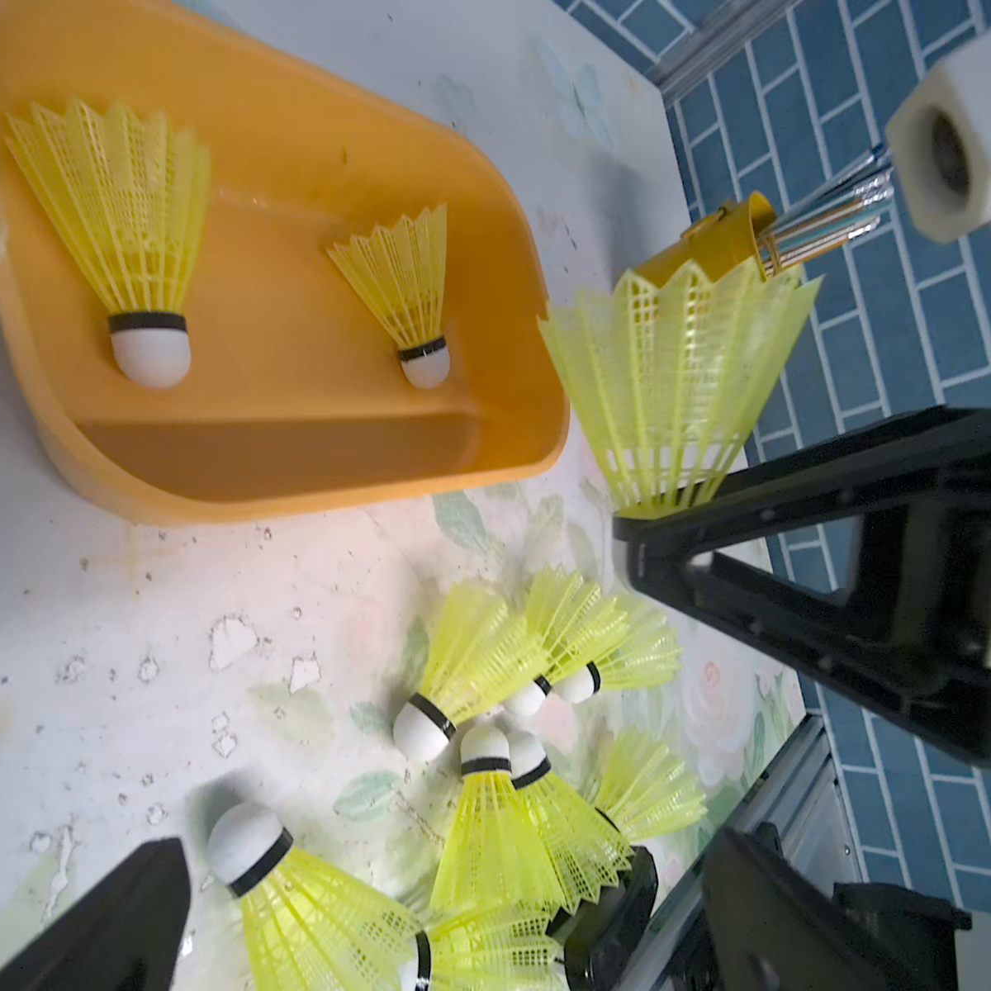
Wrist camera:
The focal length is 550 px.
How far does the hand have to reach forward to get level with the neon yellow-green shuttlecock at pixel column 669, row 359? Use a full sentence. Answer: Depth-wise, along the approach, the neon yellow-green shuttlecock at pixel column 669, row 359 lies in front of the fingers by 7.0 cm.
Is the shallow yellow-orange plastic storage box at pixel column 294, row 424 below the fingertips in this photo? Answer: No.
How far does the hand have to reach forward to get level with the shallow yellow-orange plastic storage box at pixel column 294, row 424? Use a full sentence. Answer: Depth-wise, along the approach, the shallow yellow-orange plastic storage box at pixel column 294, row 424 lies in front of the fingers by 19.0 cm.
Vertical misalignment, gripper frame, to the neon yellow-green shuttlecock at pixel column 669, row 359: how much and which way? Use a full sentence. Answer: Measured in the wrist cam image, the neon yellow-green shuttlecock at pixel column 669, row 359's vertical distance from the end effector's aim line is 6.2 cm up.
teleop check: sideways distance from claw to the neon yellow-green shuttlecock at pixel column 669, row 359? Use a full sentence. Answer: The TCP must translate sideways to align with the neon yellow-green shuttlecock at pixel column 669, row 359, by 5.3 cm right.
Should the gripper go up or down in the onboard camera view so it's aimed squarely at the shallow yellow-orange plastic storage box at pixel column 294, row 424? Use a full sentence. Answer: To face the shallow yellow-orange plastic storage box at pixel column 294, row 424 head-on, the arm should shift in its camera frame up.
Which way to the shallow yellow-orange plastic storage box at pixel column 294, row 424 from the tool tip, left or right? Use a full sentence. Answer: With the gripper as reference, the shallow yellow-orange plastic storage box at pixel column 294, row 424 sits to the left.
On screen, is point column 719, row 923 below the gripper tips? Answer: Yes.
